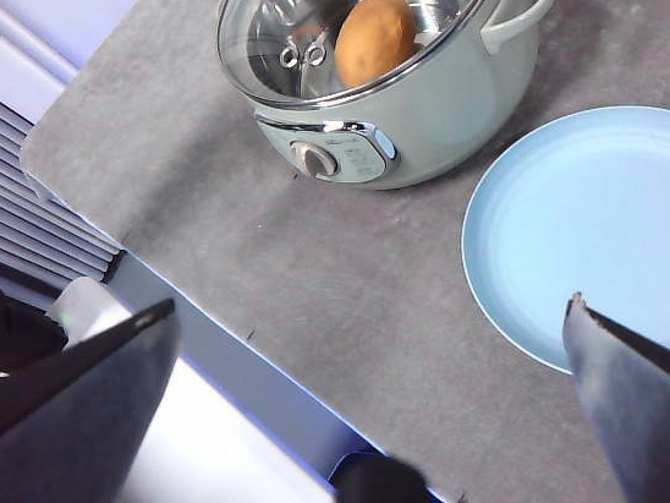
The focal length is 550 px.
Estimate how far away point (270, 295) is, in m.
0.488
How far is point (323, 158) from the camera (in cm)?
41.1
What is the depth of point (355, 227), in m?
0.486
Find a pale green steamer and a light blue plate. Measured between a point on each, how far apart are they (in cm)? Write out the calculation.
Pale green steamer: pixel (438, 98), depth ≈ 38.2 cm
Light blue plate: pixel (615, 228), depth ≈ 38.7 cm
Offset across the image ≈ 15.4 cm
Depth offset = 38.7 - 38.2 = 0.5 cm
Distance = √(offset across the image² + depth offset²) = √(15.4² + 0.5²) = 15.4 cm
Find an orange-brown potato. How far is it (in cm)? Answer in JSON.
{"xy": [374, 36], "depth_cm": 43.6}
